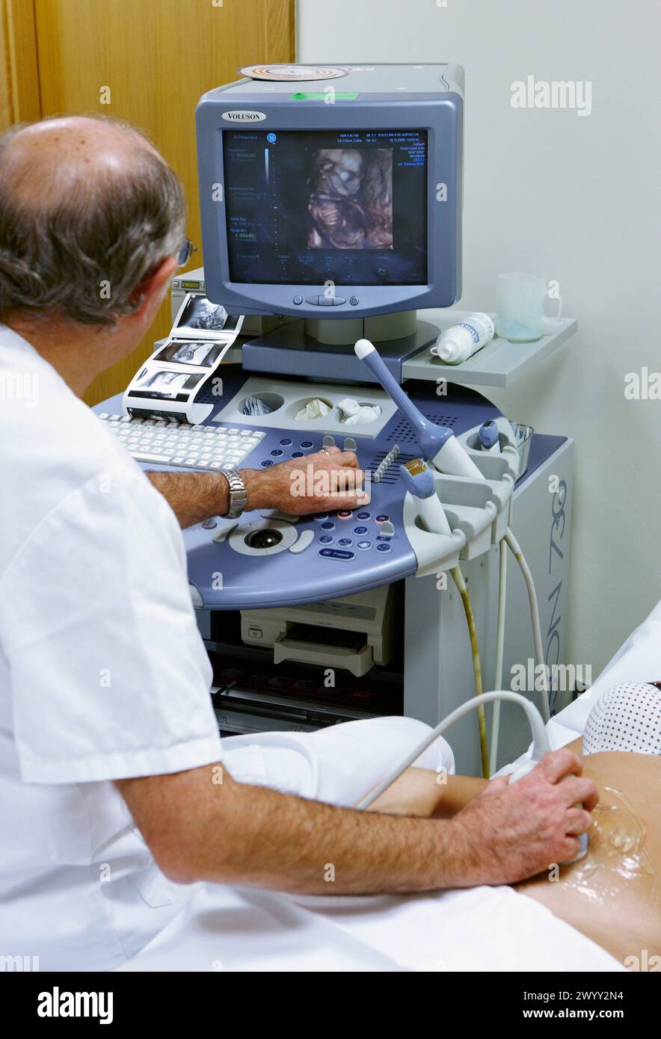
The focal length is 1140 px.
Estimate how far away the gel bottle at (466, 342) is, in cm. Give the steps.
Edge pixels: (434, 356), (489, 316)
Real size ≈ 11.5 cm
Apparent size = √((489 − 434)² + (356 − 316)²) = 68 px
Depth = focal length × real size ÷ apparent size = 1140 × 11.5 ÷ 68 = 192.8 cm
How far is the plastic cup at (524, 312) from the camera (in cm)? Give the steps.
Edge pixels: (521, 273), (521, 343)
Real size ≈ 12.6 cm
Apparent size = 343 − 273 = 70 px
Depth = focal length × real size ÷ apparent size = 1140 × 12.6 ÷ 70 = 205.2 cm
